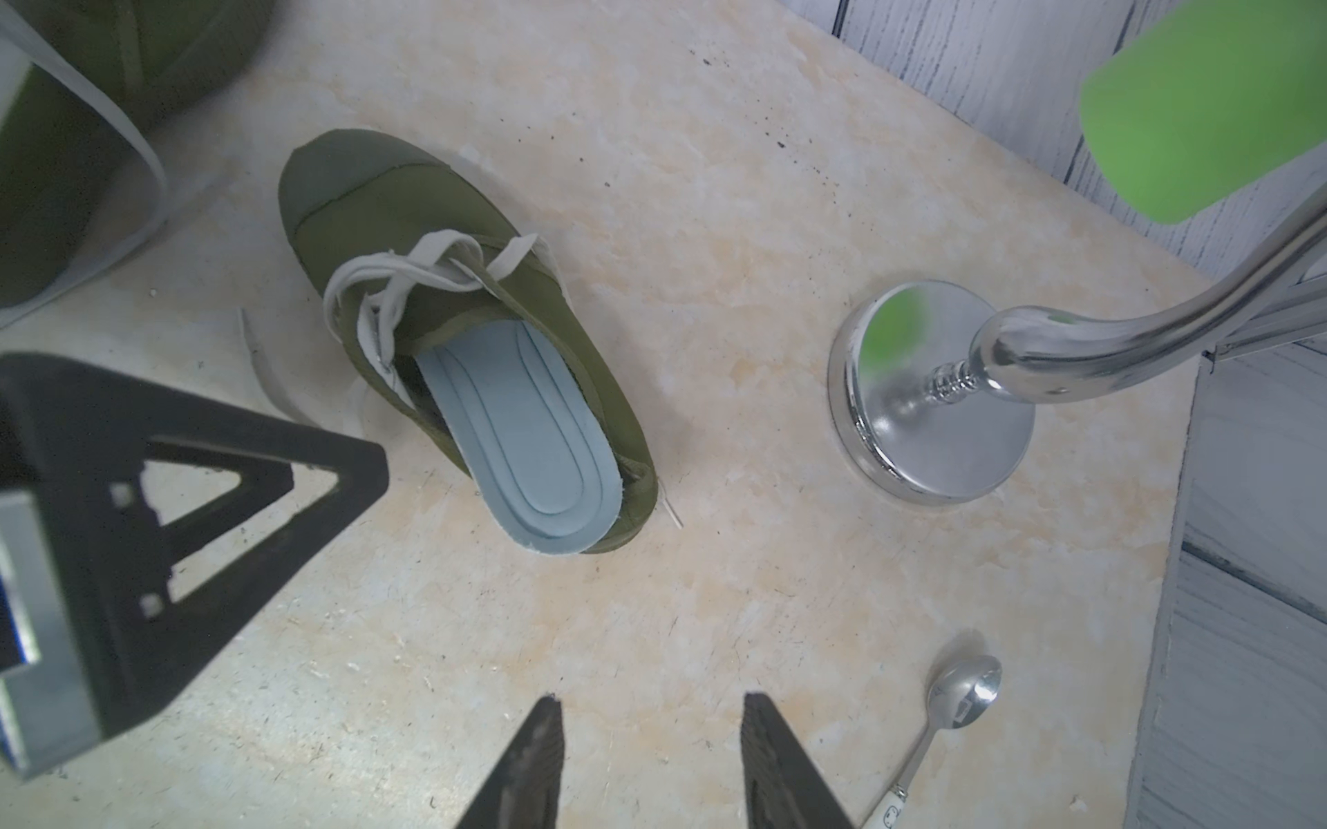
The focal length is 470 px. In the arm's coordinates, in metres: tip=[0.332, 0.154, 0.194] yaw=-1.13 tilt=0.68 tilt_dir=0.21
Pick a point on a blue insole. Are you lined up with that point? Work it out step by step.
Blue insole: pixel (524, 430)
Going straight down, the gripper lands at: (602, 591)
Offset right in the picture ≈ -0.041 m
Offset up in the picture ≈ 0.074 m
Picture right, in the arm's axes = (cos(yaw), sin(yaw)) = (cos(-1.13), sin(-1.13)) = (0.427, -0.904)
Picture up, in the arm's axes = (-sin(yaw), cos(yaw)) = (0.904, 0.427)
Move = offset right · picture right + offset up · picture up = -0.041 · (0.427, -0.904) + 0.074 · (0.904, 0.427) = (0.049, 0.069) m
Goal = tip + move = (0.332, 0.154) + (0.049, 0.069) = (0.381, 0.223) m
Distance to move = √(0.049² + 0.069²) = 0.085 m
Lined up (within 0.02 m)? 0.085 ≥ 0.02, so no
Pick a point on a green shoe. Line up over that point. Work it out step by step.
Green shoe: pixel (401, 207)
Going straight down, the gripper lands at: (602, 591)
Offset right in the picture ≈ -0.106 m
Offset up in the picture ≈ 0.176 m
Picture right, in the arm's axes = (cos(yaw), sin(yaw)) = (cos(-1.13), sin(-1.13)) = (0.427, -0.904)
Picture up, in the arm's axes = (-sin(yaw), cos(yaw)) = (0.904, 0.427)
Move = offset right · picture right + offset up · picture up = -0.106 · (0.427, -0.904) + 0.176 · (0.904, 0.427) = (0.114, 0.171) m
Goal = tip + move = (0.332, 0.154) + (0.114, 0.171) = (0.446, 0.325) m
Distance to move = √(0.114² + 0.171²) = 0.206 m
Lined up before the move (within 0.02 m)? 0.206 ≥ 0.02, so no
